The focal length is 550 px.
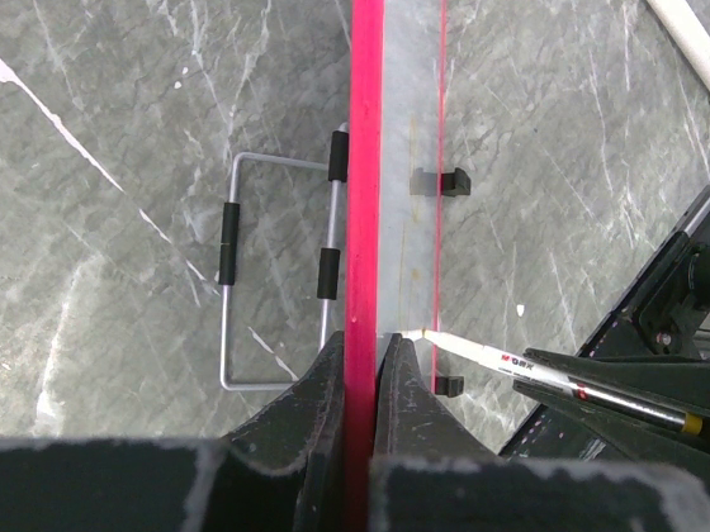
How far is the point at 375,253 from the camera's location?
0.107m

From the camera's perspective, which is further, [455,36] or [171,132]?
[455,36]

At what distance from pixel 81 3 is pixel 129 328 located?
7.55 inches

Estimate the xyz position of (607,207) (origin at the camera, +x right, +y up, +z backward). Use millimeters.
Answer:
(235, 55, -492)

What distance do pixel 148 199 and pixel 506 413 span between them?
31.4 centimetres

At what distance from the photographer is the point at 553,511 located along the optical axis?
0.108 feet

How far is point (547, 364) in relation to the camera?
240 millimetres

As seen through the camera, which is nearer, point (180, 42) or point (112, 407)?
point (112, 407)

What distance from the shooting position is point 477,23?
441 mm

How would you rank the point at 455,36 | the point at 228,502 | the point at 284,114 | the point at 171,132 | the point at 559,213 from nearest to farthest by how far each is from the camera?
the point at 228,502
the point at 171,132
the point at 284,114
the point at 455,36
the point at 559,213

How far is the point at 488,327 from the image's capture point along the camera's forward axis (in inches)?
17.16

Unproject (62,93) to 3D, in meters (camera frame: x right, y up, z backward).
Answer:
(-0.166, 0.099, -0.326)

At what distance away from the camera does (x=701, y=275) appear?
0.503 metres

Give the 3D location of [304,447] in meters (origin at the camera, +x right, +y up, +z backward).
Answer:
(-0.007, -0.026, -0.077)

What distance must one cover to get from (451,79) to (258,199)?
184 millimetres

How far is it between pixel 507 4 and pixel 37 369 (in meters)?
0.434

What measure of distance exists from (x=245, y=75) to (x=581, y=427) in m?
0.398

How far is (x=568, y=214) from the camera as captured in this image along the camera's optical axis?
472 mm

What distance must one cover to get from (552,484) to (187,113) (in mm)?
356

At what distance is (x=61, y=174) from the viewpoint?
325 millimetres

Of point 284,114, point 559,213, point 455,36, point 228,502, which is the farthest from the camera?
point 559,213

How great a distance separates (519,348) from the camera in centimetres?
44.8

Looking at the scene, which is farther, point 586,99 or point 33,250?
point 586,99
